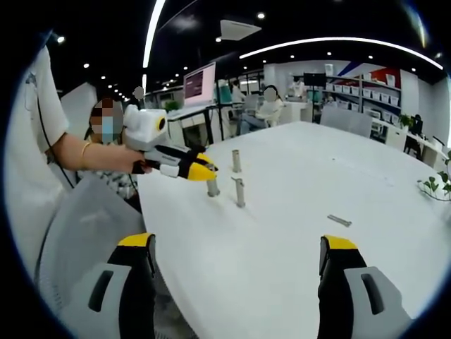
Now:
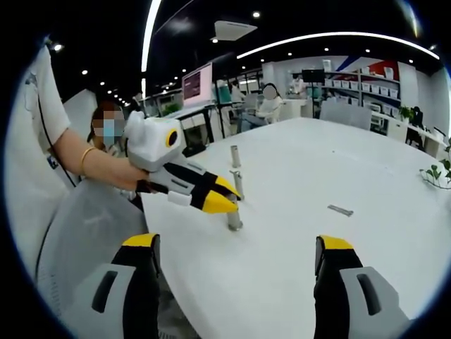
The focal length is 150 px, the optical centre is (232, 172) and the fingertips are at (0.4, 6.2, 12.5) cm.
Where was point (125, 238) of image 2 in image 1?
[120, 238]
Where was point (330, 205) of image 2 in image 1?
[329, 215]
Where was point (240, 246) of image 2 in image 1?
[238, 250]
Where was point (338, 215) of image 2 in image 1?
[337, 225]
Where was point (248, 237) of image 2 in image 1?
[247, 242]
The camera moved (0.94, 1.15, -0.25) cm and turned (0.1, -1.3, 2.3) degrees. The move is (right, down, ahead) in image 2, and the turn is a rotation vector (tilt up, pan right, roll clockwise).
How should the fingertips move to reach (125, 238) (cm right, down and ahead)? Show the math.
Match in image 1: (120, 238)
Lens distortion: too large to triangulate
Depth by eye ~ 21.3 cm
Right of the camera ~ -20.9 cm
Down from the camera ~ 12.8 cm
Offset = (right, down, depth) - fingertips = (-20.9, 12.8, 21.3) - (0.4, 6.2, 12.5) = (-21.3, 6.6, 8.8) cm
Between the fingers? no
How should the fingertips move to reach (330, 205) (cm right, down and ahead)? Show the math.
Match in image 1: (329, 215)
Lens distortion: too large to triangulate
Depth by eye ~ 24.4 cm
Right of the camera ~ 19.0 cm
Down from the camera ~ 6.6 cm
Offset = (right, down, depth) - fingertips = (19.0, 6.6, 24.4) - (0.4, 6.2, 12.5) = (18.6, 0.4, 11.9) cm
Between the fingers? no
